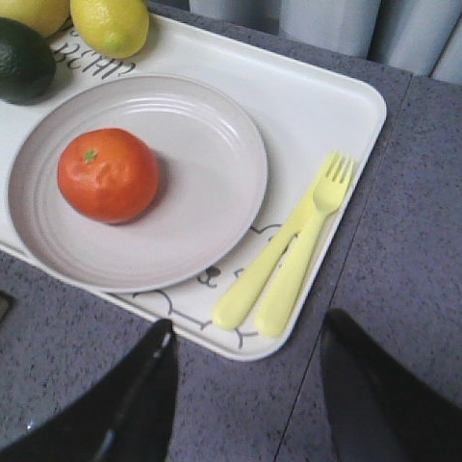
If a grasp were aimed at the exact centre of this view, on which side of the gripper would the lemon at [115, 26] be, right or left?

Left

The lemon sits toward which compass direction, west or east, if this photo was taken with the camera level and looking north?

West

